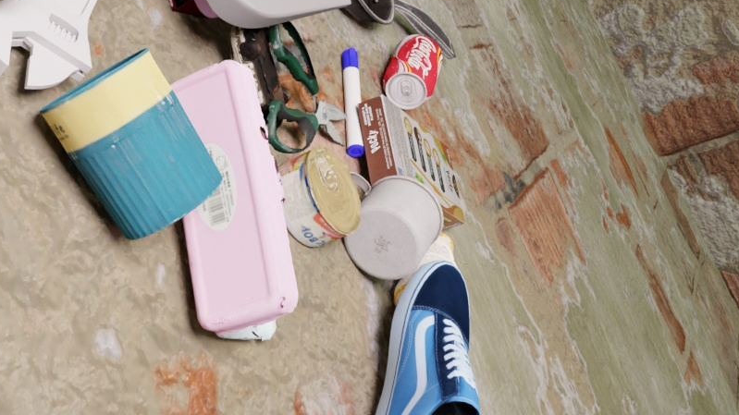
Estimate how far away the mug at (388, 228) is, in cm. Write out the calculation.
Edge pixels: (421, 185), (364, 272)
Actual span across the view ≈ 10.3 cm
Span in the image = √((421 − 364)² + (272 − 185)²) = 104 px
Focal length ≈ 850 px
Depth = focal length × actual span ÷ span in the image = 850 × 10.3 ÷ 104 = 84.2 cm
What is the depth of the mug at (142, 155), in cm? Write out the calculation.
Edge pixels: (92, 76), (178, 219)
Actual span across the view ≈ 11.6 cm
Span in the image = √((178 − 92)² + (219 − 76)²) = 167 px
Depth = focal length × actual span ÷ span in the image = 850 × 11.6 ÷ 167 = 59.0 cm
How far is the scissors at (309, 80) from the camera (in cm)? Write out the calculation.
Edge pixels: (285, 22), (305, 149)
Actual span across the view ≈ 12.7 cm
Span in the image = √((305 − 285)² + (149 − 22)²) = 129 px
Depth = focal length × actual span ÷ span in the image = 850 × 12.7 ÷ 129 = 83.7 cm
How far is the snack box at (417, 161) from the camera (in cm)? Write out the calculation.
Edge pixels: (361, 103), (461, 223)
Actual span across the view ≈ 17.9 cm
Span in the image = √((461 − 361)² + (223 − 103)²) = 156 px
Depth = focal length × actual span ÷ span in the image = 850 × 17.9 ÷ 156 = 97.5 cm
